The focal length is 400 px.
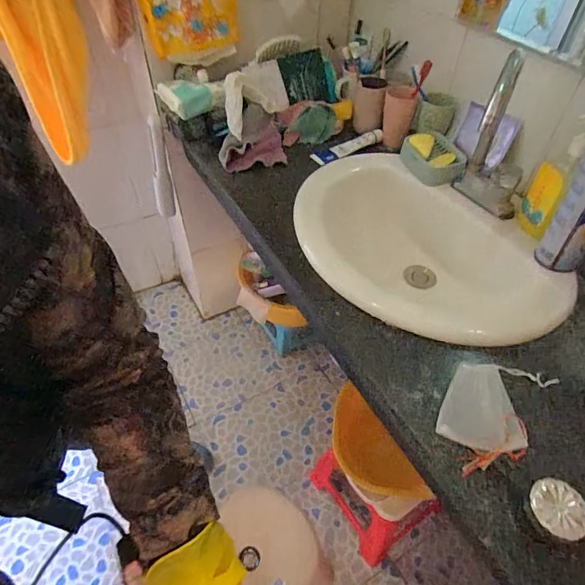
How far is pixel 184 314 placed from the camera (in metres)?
1.505

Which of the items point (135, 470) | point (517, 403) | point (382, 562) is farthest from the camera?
point (382, 562)

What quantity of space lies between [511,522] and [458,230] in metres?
0.517

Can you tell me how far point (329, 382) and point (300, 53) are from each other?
90.4 cm

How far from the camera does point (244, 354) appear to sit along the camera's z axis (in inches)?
54.09

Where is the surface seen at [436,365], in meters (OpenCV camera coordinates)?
(0.186, 0.095, 0.515)

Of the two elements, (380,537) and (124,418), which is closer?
(124,418)

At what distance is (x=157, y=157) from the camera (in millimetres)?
984

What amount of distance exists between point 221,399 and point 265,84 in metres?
0.871

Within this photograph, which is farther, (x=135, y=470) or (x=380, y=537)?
(x=380, y=537)

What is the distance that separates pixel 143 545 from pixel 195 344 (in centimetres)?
109.7

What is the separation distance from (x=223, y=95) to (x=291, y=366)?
825 mm

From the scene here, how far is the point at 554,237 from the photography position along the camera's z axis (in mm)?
600

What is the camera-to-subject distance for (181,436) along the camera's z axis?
0.347 m

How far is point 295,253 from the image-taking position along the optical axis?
68.3cm

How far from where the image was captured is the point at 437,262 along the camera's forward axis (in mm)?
795

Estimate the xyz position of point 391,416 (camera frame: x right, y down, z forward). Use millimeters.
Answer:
(124, 156, 495)

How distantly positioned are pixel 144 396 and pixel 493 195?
65.7 cm

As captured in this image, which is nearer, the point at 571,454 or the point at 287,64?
the point at 571,454

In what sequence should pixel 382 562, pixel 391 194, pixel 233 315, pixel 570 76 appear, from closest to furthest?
pixel 570 76 → pixel 391 194 → pixel 382 562 → pixel 233 315

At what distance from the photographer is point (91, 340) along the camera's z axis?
0.300 meters

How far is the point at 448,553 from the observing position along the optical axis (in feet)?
3.165

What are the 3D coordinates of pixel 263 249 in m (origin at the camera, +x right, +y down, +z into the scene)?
(-0.049, -0.072, 0.701)
